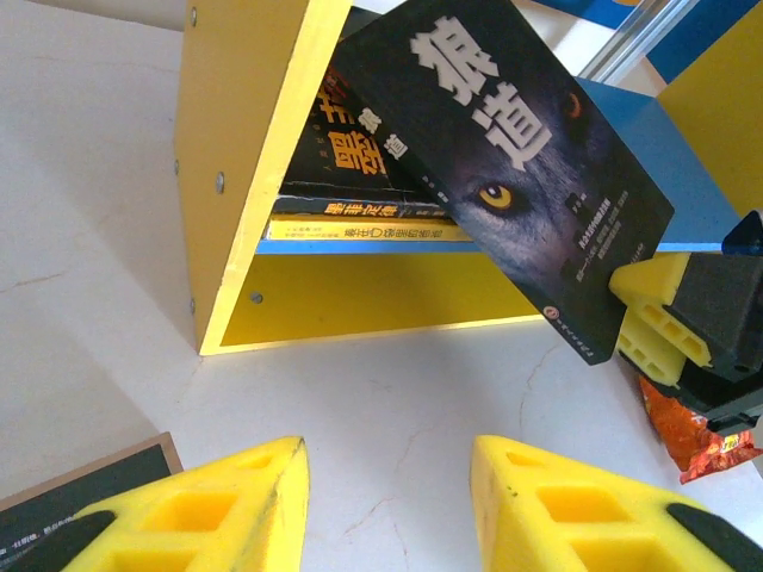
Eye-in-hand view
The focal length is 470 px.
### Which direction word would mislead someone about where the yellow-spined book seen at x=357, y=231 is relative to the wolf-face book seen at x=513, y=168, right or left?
right

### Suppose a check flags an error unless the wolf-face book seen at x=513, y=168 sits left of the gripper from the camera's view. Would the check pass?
no

